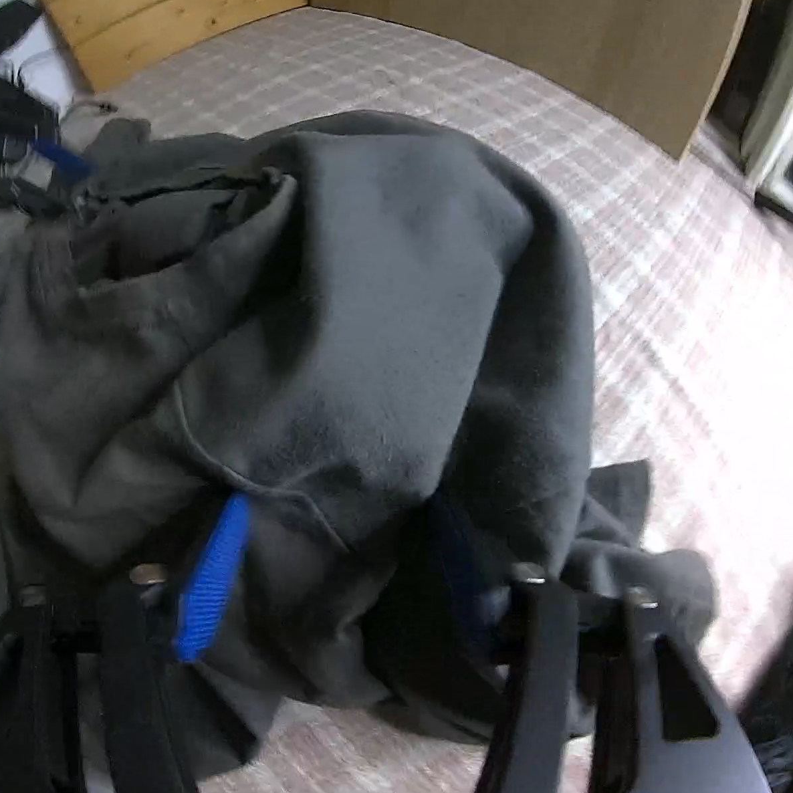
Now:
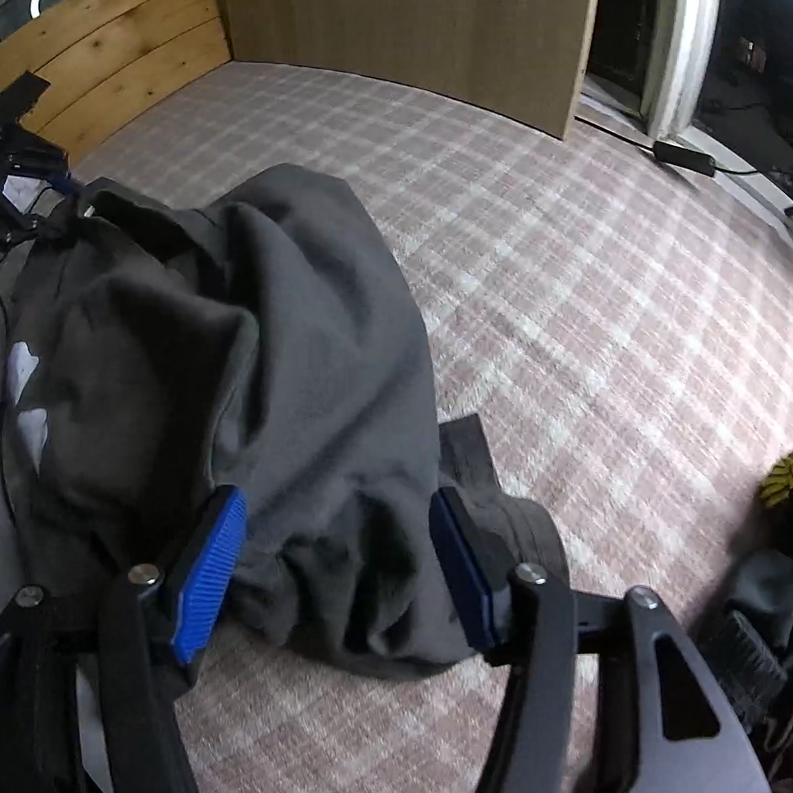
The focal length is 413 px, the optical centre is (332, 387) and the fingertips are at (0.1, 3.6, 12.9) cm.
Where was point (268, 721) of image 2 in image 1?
out of view
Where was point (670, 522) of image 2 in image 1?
[759, 583]
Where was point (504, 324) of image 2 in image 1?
[649, 352]
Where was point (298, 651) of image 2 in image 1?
[393, 727]
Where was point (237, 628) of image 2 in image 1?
[313, 697]
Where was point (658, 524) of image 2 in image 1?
[750, 585]
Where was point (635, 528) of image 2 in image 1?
[732, 587]
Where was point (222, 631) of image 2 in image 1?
[290, 699]
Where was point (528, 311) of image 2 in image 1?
[668, 343]
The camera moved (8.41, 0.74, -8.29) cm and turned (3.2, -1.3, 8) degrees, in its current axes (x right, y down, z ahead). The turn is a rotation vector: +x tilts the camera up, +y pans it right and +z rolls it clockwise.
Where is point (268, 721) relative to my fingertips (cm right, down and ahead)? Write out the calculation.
In image 1: out of view, so can't triangulate
Estimated depth ~ 21.0 cm
Right of the camera ~ -4.4 cm
Down from the camera ~ 22.9 cm
From the fingertips = (right, down, depth) - fingertips = (-4.4, 22.9, 21.0) - (0.1, 3.6, 12.9) = (-4.5, 19.3, 8.1) cm
Would closing now pinch that exact spot? no
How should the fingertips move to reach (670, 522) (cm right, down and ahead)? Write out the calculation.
In image 1: (759, 583)
Lens distortion: too large to triangulate
Estimated depth ~ 20.8 cm
Right of the camera ~ 24.2 cm
Down from the camera ~ 9.7 cm
From the fingertips = (right, down, depth) - fingertips = (24.2, 9.7, 20.8) - (0.1, 3.6, 12.9) = (24.1, 6.1, 7.9) cm
Would closing now pinch that exact spot? no
